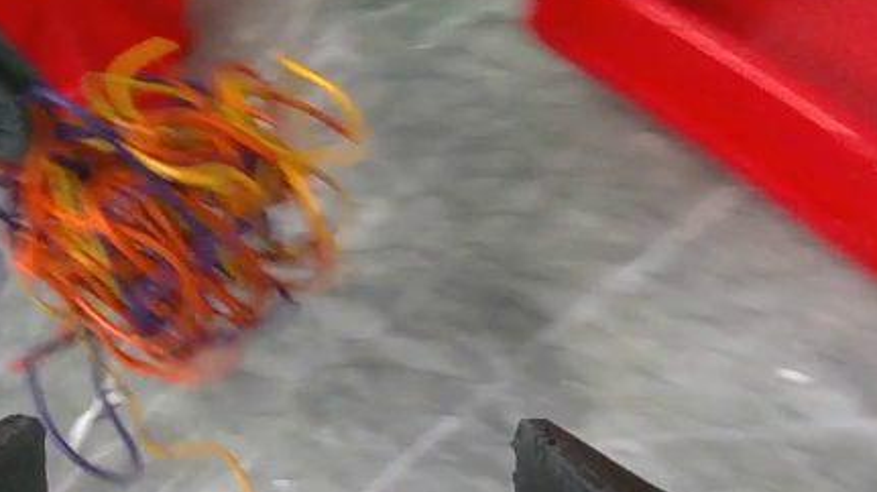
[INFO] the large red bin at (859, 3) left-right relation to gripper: right
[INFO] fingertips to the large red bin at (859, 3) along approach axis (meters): 0.14
